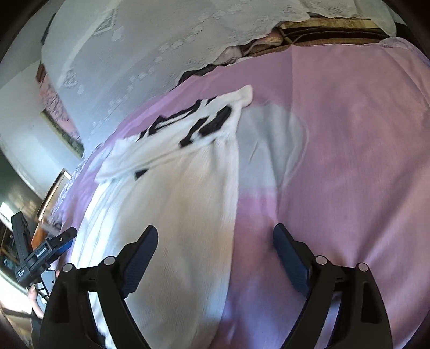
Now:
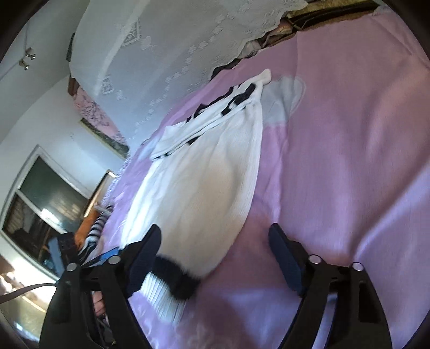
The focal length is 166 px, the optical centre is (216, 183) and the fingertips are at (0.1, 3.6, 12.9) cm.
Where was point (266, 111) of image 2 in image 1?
[244, 160]
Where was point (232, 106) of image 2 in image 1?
[195, 137]
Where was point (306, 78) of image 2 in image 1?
[307, 116]
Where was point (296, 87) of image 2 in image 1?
[293, 130]
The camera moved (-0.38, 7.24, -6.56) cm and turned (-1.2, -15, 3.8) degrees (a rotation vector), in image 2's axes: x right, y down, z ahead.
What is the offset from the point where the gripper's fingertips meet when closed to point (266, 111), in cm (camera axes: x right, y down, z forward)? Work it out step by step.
In image 1: (244, 160)
Lens distortion: too large to triangulate
Depth by eye ≈ 21.0 cm
Right of the camera ≈ 7.0 cm
Down from the camera ≈ -10.1 cm
Offset = (right, down, depth) - fingertips = (7.0, -10.1, 21.0) - (0.1, 3.6, 12.9) = (6.9, -13.7, 8.1) cm
If I closed now, would that point be between the fingertips? no
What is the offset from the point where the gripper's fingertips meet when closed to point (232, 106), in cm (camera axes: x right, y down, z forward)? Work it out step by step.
In image 1: (195, 137)
Lens distortion: too large to triangulate
Depth by eye ≈ 27.3 cm
Right of the camera ≈ 2.8 cm
Down from the camera ≈ -13.7 cm
Offset = (right, down, depth) - fingertips = (2.8, -13.7, 27.3) - (0.1, 3.6, 12.9) = (2.7, -17.3, 14.4) cm
If I closed now, would that point be between the fingertips? no
